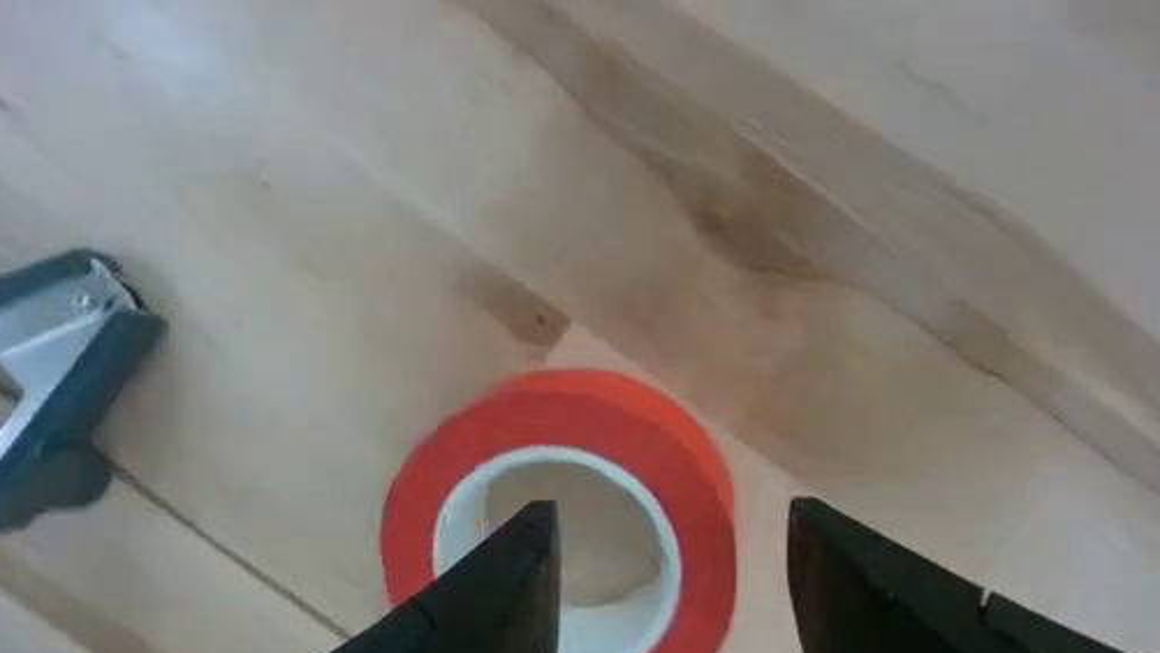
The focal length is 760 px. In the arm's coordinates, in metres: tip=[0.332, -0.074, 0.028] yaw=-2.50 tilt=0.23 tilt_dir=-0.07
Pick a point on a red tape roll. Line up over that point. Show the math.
Red tape roll: at (584, 417)
Going straight down, the gripper lands at: (700, 513)
Error right in the image: about -0.019 m
Error up in the image: about 0.015 m
Image right, in the arm's axes = (cos(yaw), sin(yaw)) = (cos(-2.50), sin(-2.50)) = (-0.801, -0.598)
Image up, in the arm's axes = (-sin(yaw), cos(yaw)) = (0.598, -0.801)
Move = error right * image right + error up * image up = -0.019 * (-0.801, -0.598) + 0.015 * (0.598, -0.801) = (0.024, -0.001) m
New position = tip + move = (0.332, -0.074) + (0.024, -0.001) = (0.356, -0.075) m
Distance to move = sqrt(0.024^2 + (-0.001)^2) = 0.024 m
Lined up to begin with (within 0.02 m)? 0.024 >= 0.02, so no
